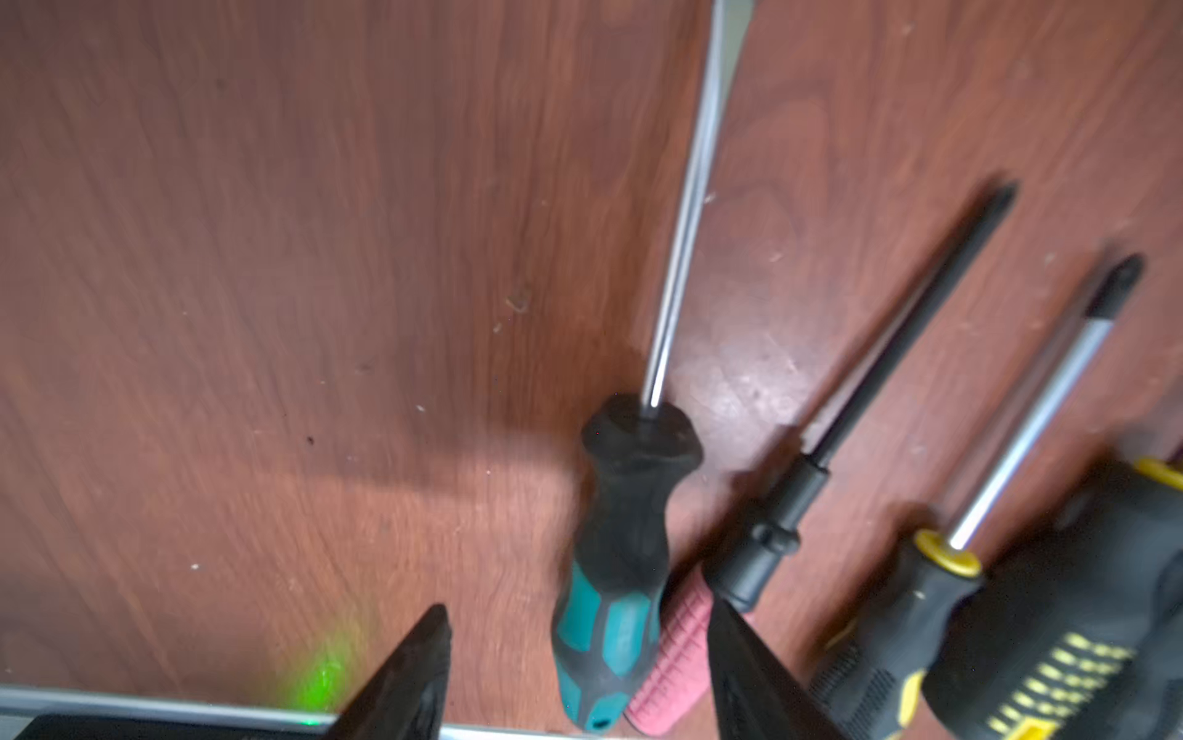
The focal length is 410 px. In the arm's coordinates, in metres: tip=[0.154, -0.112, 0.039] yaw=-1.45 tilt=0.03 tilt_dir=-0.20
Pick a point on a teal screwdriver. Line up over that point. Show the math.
Teal screwdriver: pixel (607, 615)
Where the gripper would land: (584, 586)
Error right in the image ≈ 0.005 m
Error up in the image ≈ -0.006 m
Image right, in the arm's axes = (cos(yaw), sin(yaw)) = (cos(-1.45), sin(-1.45)) = (0.121, -0.993)
Image up, in the arm's axes = (-sin(yaw), cos(yaw)) = (0.993, 0.121)
Move = error right × image right + error up × image up = 0.005 × (0.121, -0.993) + (-0.006) × (0.993, 0.121) = (-0.005, -0.006) m
Target = tip + move = (0.154, -0.112) + (-0.005, -0.006) = (0.149, -0.118) m
Length of the move = √((-0.005)² + (-0.006)²) = 0.008 m
Already lined up (within 0.02 m)? 0.008 < 0.02, so yes
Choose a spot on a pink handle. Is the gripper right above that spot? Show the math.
Pink handle: pixel (671, 667)
Where the gripper would land: (584, 586)
Error right in the image ≈ 0.025 m
Error up in the image ≈ -0.040 m
Image right, in the arm's axes = (cos(yaw), sin(yaw)) = (cos(-1.45), sin(-1.45)) = (0.121, -0.993)
Image up, in the arm's axes = (-sin(yaw), cos(yaw)) = (0.993, 0.121)
Move = error right × image right + error up × image up = 0.025 × (0.121, -0.993) + (-0.040) × (0.993, 0.121) = (-0.037, -0.030) m
Target = tip + move = (0.154, -0.112) + (-0.037, -0.030) = (0.117, -0.142) m
Length of the move = √((-0.037)² + (-0.030)²) = 0.048 m
Lined up (within 0.02 m)? 0.048 ≥ 0.02, so no
